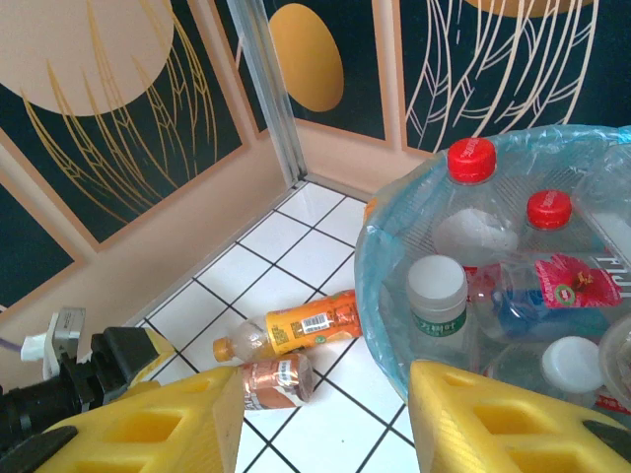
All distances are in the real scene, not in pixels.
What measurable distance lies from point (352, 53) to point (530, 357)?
48.2 cm

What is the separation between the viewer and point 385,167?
68.3 centimetres

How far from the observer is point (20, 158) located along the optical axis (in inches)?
19.62

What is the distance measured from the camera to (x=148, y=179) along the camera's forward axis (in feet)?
2.080

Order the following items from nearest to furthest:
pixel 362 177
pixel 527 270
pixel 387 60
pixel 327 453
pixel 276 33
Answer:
pixel 527 270
pixel 327 453
pixel 387 60
pixel 276 33
pixel 362 177

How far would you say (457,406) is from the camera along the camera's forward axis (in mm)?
68

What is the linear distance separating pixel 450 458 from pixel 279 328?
0.437 meters

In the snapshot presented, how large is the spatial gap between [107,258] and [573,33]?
68.3 centimetres

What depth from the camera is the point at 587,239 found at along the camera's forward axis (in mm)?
286

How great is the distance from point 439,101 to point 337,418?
1.409ft

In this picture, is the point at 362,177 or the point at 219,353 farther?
the point at 362,177

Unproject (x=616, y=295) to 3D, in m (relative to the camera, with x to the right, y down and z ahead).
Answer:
(0.189, 0.034, 0.241)

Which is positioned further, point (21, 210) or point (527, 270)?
point (21, 210)

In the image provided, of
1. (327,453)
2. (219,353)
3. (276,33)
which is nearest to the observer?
(327,453)

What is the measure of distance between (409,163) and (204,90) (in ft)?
1.189

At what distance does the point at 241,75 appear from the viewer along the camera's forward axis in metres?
0.688

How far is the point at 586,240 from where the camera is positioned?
0.285m

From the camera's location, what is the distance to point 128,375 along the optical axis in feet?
1.146

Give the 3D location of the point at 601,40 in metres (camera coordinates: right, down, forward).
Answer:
(0.273, -0.190, 0.367)

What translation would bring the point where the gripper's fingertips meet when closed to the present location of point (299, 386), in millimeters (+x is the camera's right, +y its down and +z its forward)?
(-20, 130, 345)

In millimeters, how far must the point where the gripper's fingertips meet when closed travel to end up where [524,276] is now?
207

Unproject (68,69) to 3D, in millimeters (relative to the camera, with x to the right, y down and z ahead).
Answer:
(-321, -222, 501)

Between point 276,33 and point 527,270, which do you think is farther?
point 276,33

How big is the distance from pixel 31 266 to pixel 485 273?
0.596 metres

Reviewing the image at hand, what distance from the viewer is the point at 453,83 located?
19.56 inches

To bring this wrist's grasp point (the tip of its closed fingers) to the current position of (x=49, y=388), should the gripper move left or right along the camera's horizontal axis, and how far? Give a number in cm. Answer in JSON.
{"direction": "left", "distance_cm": 23.3}

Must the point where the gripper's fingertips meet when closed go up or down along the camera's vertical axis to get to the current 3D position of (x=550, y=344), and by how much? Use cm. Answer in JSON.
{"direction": "down", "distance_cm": 3.2}
